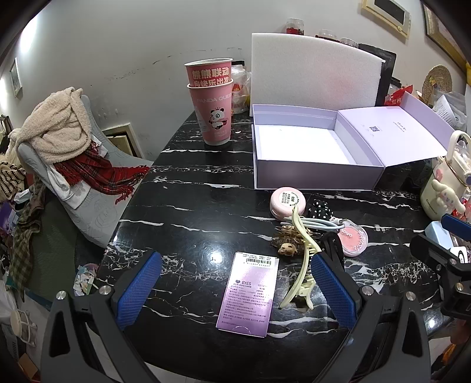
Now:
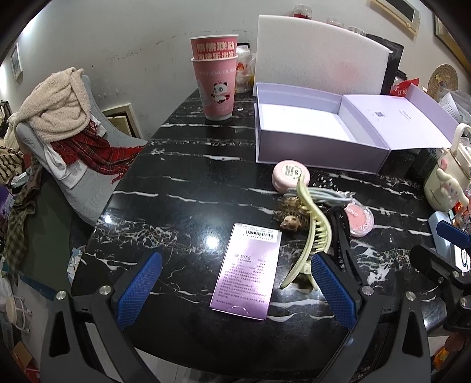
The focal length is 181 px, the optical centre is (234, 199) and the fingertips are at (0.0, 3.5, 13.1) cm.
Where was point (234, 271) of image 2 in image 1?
[237, 296]
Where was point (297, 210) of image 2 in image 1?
[293, 237]
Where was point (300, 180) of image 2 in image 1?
[294, 211]
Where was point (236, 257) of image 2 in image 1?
[237, 283]
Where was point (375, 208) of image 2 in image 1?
[370, 226]
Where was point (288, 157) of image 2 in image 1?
[285, 183]
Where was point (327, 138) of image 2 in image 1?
[322, 163]
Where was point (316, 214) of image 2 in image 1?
[309, 243]
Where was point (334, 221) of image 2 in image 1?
[327, 246]
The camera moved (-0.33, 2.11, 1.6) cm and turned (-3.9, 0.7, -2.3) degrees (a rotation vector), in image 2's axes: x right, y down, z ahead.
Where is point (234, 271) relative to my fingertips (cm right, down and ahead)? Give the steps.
In image 1: (237, 296)
Lens distortion: too large to triangulate
Estimated depth ≈ 15.4 cm
Right of the camera ≈ 0.0 cm
Down from the camera ≈ 6.5 cm
Offset = (right, down, depth) − fingertips = (0.0, 6.5, 15.4) − (0.0, 3.5, 13.1) = (0.0, 3.0, 2.3) cm
Between the fingers? no
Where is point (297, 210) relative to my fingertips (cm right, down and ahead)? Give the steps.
In image 1: (293, 237)
Lens distortion: too large to triangulate
Estimated depth ≈ 18.2 cm
Right of the camera ≈ 6.6 cm
Down from the camera ≈ 1.1 cm
Offset = (right, down, depth) − fingertips = (6.6, 1.1, 18.2) − (0.0, 3.5, 13.1) = (6.6, -2.4, 5.1) cm
Between the fingers? no
